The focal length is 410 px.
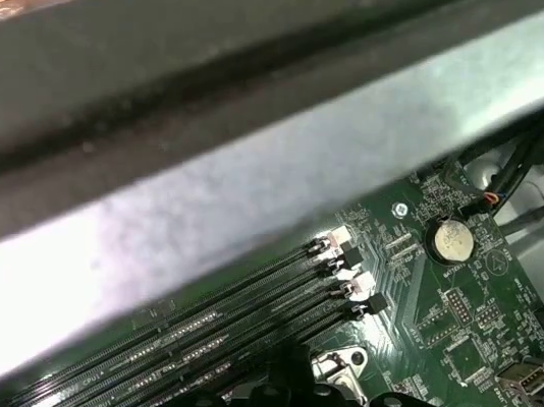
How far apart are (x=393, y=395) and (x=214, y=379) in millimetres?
78

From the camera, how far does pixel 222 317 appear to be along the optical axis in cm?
16.5

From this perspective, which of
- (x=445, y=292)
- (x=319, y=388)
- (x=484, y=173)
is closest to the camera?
(x=319, y=388)

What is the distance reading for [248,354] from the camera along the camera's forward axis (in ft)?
0.54

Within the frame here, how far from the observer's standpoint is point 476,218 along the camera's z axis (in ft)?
0.66

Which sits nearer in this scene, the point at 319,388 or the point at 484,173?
the point at 319,388

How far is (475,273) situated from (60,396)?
7.34 inches

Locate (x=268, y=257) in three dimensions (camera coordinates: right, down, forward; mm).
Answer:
(-2, 23, 174)

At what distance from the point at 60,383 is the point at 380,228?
14.8 cm

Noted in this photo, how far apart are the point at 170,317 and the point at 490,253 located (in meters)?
0.15

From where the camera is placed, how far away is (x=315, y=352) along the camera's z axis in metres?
0.17

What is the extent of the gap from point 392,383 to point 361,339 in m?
0.02

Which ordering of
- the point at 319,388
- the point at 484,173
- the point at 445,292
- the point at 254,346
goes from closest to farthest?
the point at 319,388 < the point at 254,346 < the point at 445,292 < the point at 484,173

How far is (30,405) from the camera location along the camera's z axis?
0.14 m

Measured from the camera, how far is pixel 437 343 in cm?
18.2

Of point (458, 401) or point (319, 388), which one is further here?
point (458, 401)

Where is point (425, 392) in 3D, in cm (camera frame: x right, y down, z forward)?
(6.7, 8.2, 17.5)

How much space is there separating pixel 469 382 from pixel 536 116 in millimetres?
153

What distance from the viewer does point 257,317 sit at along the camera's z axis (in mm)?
167

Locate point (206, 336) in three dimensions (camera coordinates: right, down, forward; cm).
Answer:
(-2.7, 5.4, 16.2)

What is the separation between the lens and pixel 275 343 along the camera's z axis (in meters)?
0.17

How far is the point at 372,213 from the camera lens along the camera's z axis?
19.1 cm
